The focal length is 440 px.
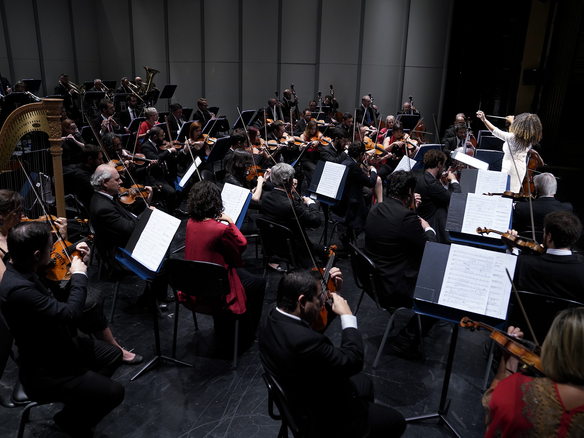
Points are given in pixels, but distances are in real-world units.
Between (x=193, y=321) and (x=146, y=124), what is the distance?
4.97 meters

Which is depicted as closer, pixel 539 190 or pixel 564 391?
pixel 564 391

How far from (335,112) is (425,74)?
262 cm

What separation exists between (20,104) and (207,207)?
7978 mm

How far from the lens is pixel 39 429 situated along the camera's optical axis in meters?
2.77

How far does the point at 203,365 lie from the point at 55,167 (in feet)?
6.73

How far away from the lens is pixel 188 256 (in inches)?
131

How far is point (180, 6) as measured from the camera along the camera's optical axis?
12710 mm

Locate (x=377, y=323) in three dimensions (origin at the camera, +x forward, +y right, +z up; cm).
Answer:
(409, 79, -97)

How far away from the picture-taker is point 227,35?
41.3 ft

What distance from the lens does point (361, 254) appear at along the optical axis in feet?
10.7

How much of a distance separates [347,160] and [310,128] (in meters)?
2.28

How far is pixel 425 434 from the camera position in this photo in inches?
110

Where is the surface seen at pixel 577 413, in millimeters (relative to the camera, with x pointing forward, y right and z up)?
(1509, 971, -661)

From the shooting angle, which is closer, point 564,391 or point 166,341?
point 564,391

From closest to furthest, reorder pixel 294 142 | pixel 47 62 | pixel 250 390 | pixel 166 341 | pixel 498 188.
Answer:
1. pixel 250 390
2. pixel 166 341
3. pixel 498 188
4. pixel 294 142
5. pixel 47 62

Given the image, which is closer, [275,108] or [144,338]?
[144,338]

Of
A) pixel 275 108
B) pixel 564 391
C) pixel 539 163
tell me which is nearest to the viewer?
pixel 564 391

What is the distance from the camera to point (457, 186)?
4.77 meters

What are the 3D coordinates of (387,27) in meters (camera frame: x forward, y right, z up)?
(11.72, 2.53, 5.07)

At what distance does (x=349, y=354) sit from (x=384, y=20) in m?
11.5

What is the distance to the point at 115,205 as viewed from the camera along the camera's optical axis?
12.6 ft

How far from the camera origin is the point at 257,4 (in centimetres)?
1228
